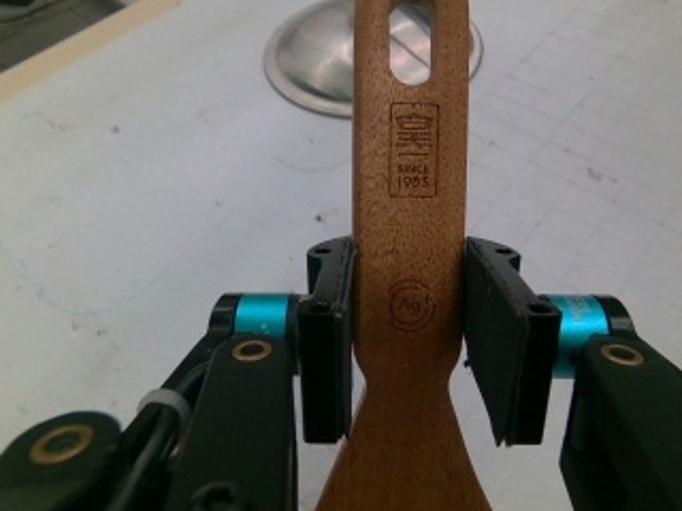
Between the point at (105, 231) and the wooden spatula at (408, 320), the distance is 8.4 inches.
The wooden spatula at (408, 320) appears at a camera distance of 3.7 inches.
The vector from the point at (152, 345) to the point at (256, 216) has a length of 3.2 inches.
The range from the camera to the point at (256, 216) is 9.7 inches.
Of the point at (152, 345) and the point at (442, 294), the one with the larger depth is the point at (152, 345).
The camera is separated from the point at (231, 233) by 9.5 inches.
